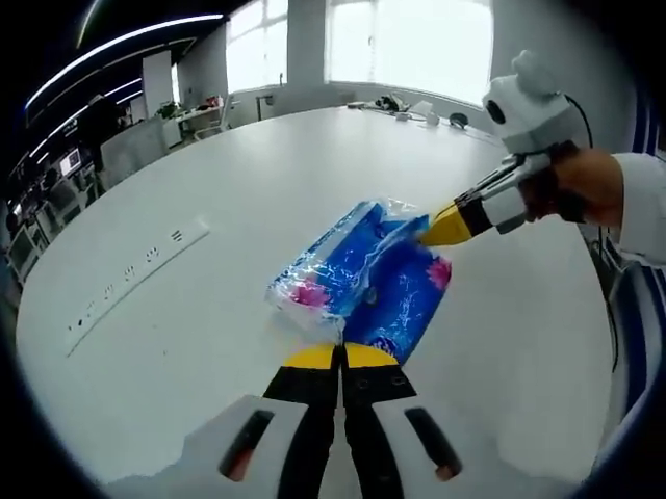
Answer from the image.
[request] Compared with point (508, 318), is the big white table @ (260, 208) closer to the camera?
Options: Yes | No
[reply] No
[request] Compared with point (263, 164), is point (498, 142) closer to the camera?
Options: Yes | No
[reply] No
[request] Compared with point (338, 156), is point (272, 129) closer to the camera?
Options: Yes | No
[reply] No
[request] Compared with point (157, 198), is point (506, 253) closer to the camera?
Options: Yes | No
[reply] Yes
[request] Could you tell me how far apart the big white table @ (260, 208) and point (272, 129) really are?
Options: 27.0 cm | 7.4 cm | 51.6 cm | 14.1 cm
[reply] 51.6 cm
[request] How far do you reckon point (508, 318) is from point (506, 253)?
Options: 48.1 cm | 22.5 cm | 10.5 cm
[reply] 10.5 cm
[request] Point (338, 156) to point (263, 164), how far?
Options: 35.9 cm | 15.1 cm | 9.8 cm | 23.3 cm
[reply] 15.1 cm
